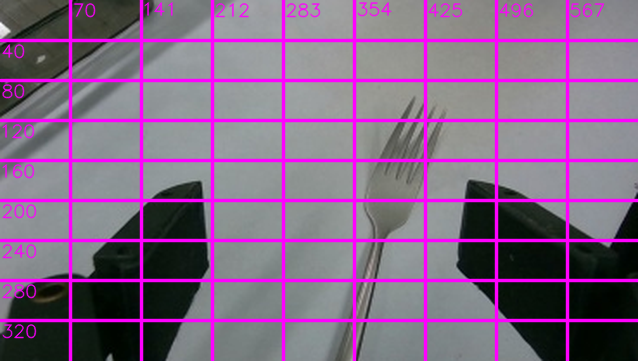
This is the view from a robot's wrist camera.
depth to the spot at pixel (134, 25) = 196 mm.
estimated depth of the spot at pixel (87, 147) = 171 mm.
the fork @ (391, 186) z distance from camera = 188 mm.
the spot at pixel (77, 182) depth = 165 mm.
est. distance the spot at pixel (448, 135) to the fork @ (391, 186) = 45 mm.
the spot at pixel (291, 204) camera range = 177 mm.
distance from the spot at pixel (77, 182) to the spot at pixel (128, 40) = 80 mm.
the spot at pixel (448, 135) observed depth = 203 mm.
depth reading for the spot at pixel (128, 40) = 193 mm.
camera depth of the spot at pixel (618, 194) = 207 mm.
